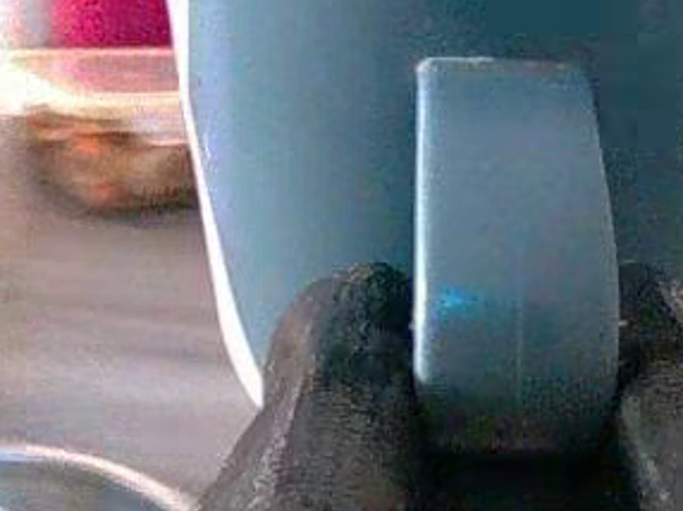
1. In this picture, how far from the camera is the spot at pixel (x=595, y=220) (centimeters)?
7.2 centimeters
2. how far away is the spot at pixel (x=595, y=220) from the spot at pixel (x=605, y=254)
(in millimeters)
3 millimeters
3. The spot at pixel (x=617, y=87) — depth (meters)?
0.088 meters
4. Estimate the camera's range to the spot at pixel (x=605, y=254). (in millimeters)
71 millimeters
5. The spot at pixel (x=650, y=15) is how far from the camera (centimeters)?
8.4 centimeters
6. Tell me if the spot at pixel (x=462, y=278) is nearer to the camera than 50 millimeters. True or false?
False
